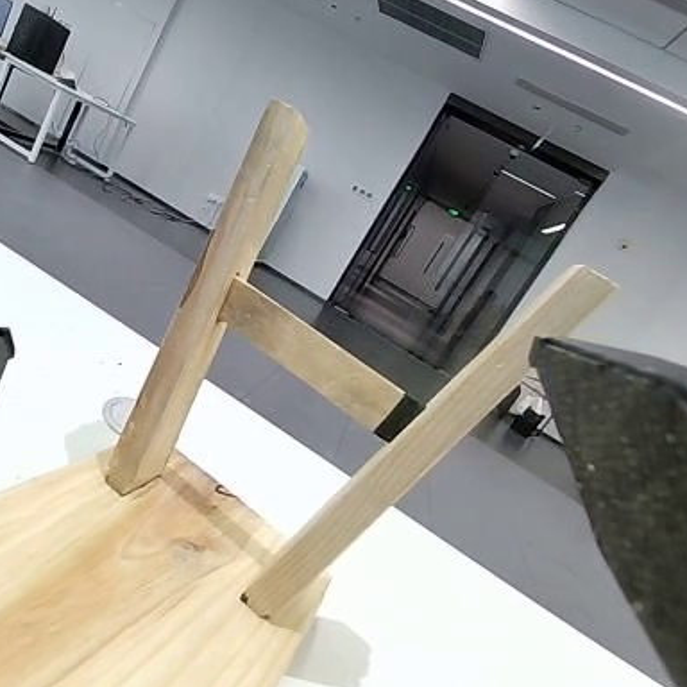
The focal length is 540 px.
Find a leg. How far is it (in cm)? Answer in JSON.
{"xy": [194, 337], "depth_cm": 27.4}
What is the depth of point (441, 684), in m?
0.30
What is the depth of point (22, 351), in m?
0.38
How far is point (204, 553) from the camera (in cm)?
26.7
